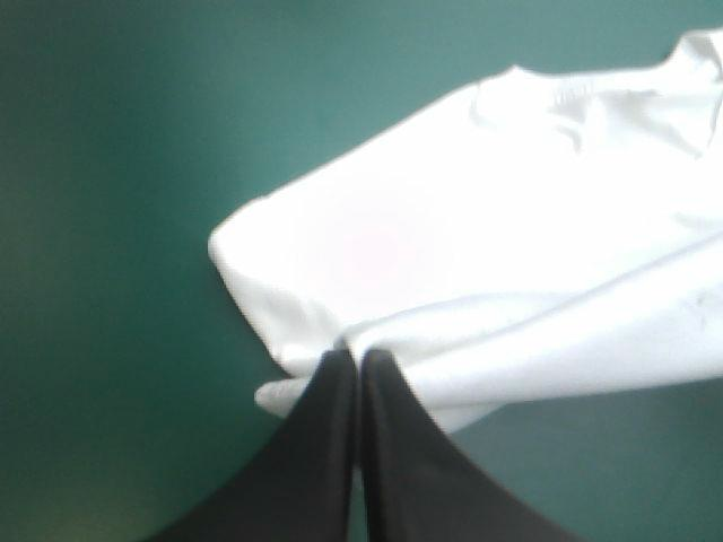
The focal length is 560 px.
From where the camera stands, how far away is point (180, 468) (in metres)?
0.291

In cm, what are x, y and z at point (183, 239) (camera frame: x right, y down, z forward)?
(-10.1, -0.2, 32.8)

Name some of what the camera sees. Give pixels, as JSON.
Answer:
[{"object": "T-shirt", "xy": [486, 248]}]

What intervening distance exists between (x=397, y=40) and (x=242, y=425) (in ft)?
0.859

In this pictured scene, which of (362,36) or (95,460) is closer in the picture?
(95,460)

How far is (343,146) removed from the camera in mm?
350

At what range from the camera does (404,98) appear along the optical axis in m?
0.363

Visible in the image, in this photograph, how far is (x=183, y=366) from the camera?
306mm

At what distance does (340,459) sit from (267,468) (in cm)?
1.0

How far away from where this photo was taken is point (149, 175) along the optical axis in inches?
13.37

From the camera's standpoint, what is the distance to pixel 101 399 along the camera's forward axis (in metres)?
0.299

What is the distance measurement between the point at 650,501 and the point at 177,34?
15.34 inches

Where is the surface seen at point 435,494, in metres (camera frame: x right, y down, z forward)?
(0.009, 0.030, 0.068)

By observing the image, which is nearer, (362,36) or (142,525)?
(142,525)

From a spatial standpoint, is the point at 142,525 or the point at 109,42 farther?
the point at 109,42

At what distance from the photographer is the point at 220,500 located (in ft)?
0.216

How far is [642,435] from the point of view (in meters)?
0.298

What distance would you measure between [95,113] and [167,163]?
0.189ft
